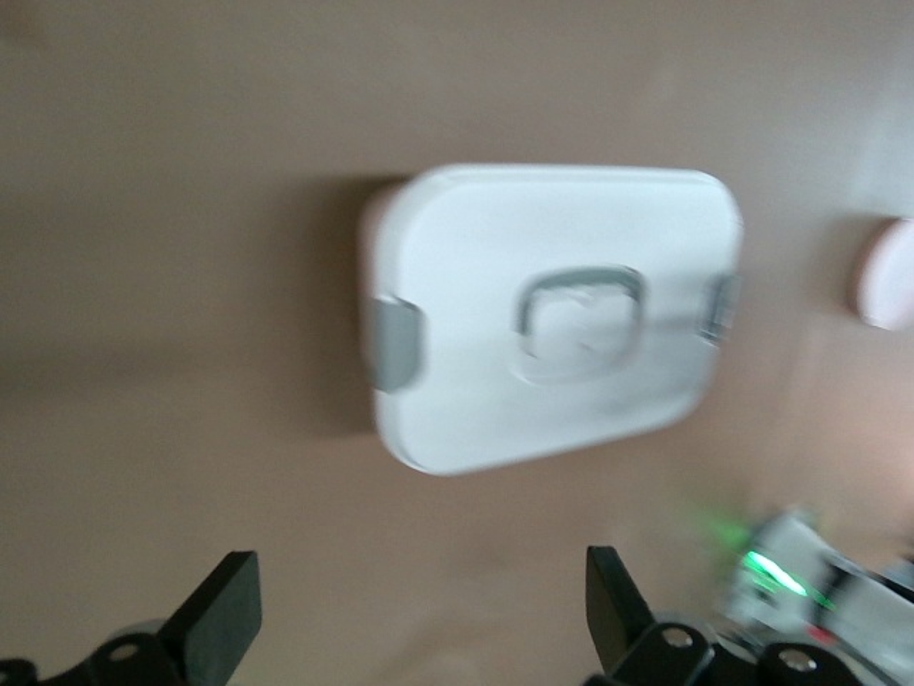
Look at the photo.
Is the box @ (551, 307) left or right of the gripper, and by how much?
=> right 3.2 inches
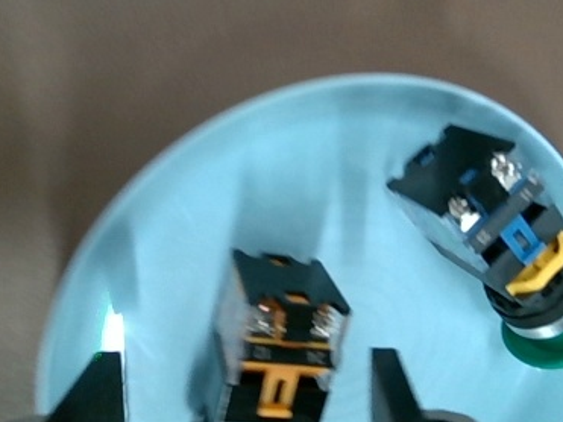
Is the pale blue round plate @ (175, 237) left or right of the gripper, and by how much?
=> left 0.9 inches
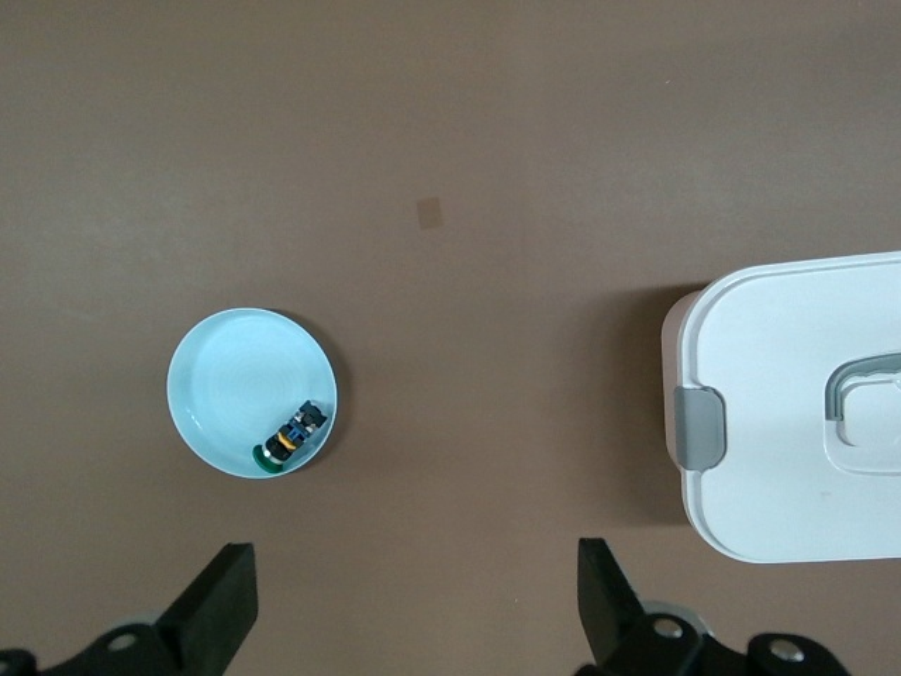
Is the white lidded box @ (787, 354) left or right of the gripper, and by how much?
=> right 10.3 inches
